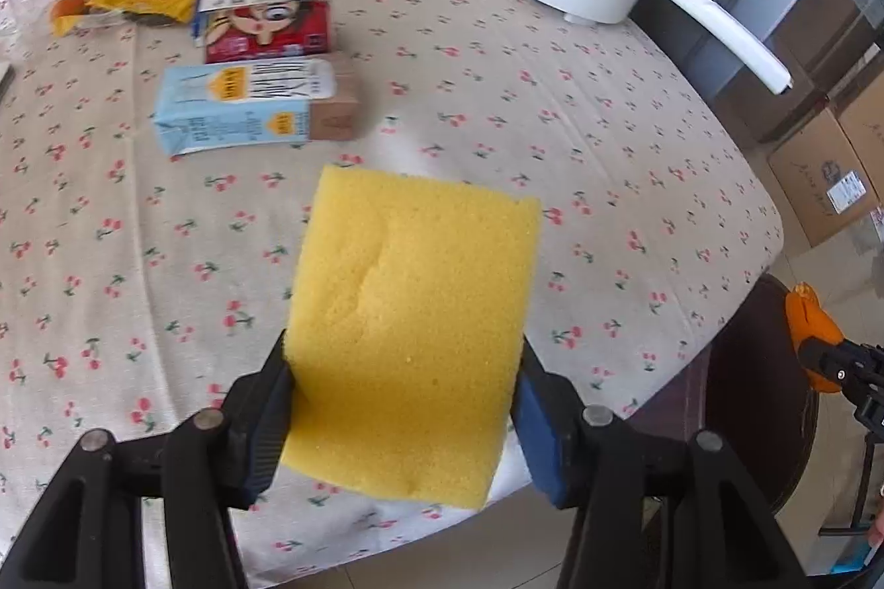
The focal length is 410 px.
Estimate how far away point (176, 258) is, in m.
0.20
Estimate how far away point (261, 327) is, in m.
0.19
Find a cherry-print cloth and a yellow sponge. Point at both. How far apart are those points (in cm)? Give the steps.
Cherry-print cloth: at (107, 281), depth ≈ 18.3 cm
Yellow sponge: at (412, 281), depth ≈ 10.0 cm
Difference in the image plane ≈ 16.7 cm
Depth difference = 18.3 − 10.0 = 8.3 cm
Straight-line distance = √(difference in the image plane² + depth difference²) = √(16.7² + 8.3²) = 18.6 cm
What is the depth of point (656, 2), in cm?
45.5
